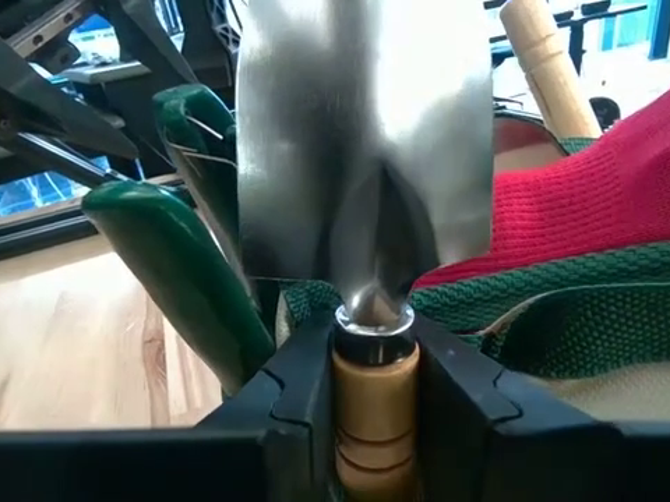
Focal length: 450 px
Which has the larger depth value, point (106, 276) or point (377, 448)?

Looks like point (106, 276).

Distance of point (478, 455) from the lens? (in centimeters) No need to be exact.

I'd estimate 6 cm.

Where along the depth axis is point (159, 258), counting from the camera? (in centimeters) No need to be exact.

Roughly 9 cm.

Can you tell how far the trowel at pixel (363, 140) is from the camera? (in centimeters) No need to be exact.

8 cm from the camera.

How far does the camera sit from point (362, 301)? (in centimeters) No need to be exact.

Looks like 8 cm.

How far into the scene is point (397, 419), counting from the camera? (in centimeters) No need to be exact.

It's about 8 cm away.

